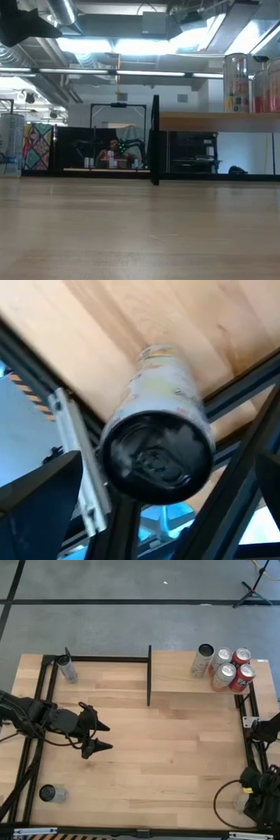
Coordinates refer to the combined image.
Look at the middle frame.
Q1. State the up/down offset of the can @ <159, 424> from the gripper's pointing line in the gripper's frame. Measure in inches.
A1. up: 0.5

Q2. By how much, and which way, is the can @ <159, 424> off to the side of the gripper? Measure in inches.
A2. left: 0.2

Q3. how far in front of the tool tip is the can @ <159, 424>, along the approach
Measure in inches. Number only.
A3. 0.5

